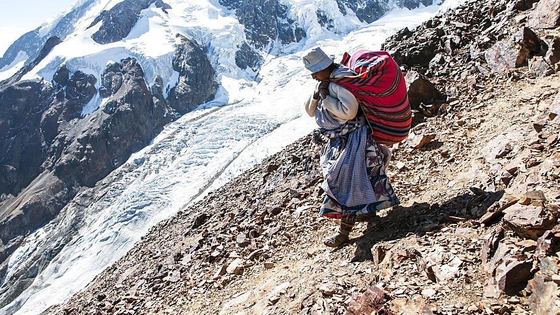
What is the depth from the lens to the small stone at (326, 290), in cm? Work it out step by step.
Opposite edges: (317, 289), (337, 289)
Actual size parallel to the image plane ≈ 14.5 cm
Size in pixels = 337 - 317 = 20 px
Focal length ≈ 360 px
Depth = focal length × actual size / size in pixels = 360 × 14.5 / 20 = 261.0 cm
